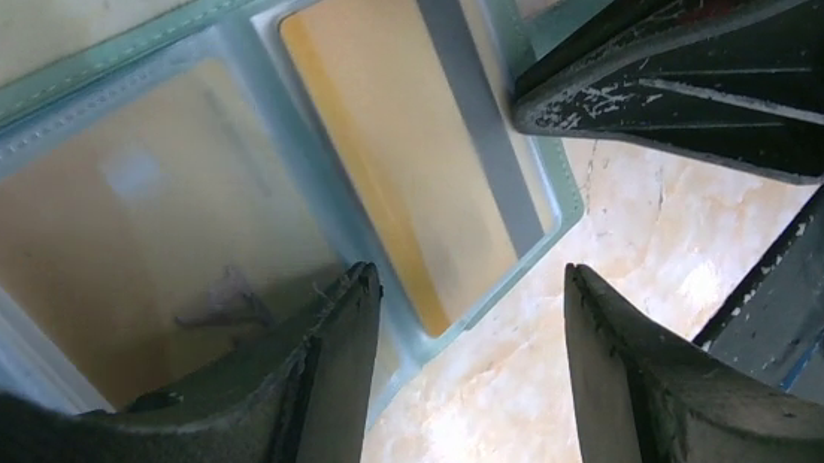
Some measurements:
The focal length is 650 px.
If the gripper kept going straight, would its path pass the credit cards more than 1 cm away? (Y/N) Y
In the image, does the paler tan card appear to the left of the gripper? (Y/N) Y
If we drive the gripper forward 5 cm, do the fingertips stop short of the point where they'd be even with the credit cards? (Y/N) N
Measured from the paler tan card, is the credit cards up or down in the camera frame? up
